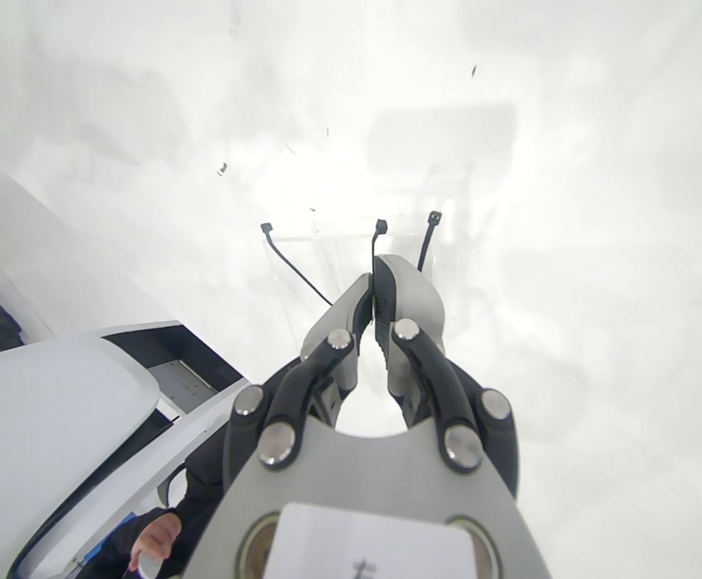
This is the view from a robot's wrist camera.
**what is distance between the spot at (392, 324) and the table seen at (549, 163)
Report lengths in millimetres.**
100 mm.

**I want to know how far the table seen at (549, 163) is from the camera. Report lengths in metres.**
0.108 m.

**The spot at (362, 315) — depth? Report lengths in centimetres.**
10.4 cm.

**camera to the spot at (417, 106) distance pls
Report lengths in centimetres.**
11.8 cm.

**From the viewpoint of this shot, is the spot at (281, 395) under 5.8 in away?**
Yes.

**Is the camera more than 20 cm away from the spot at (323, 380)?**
No.

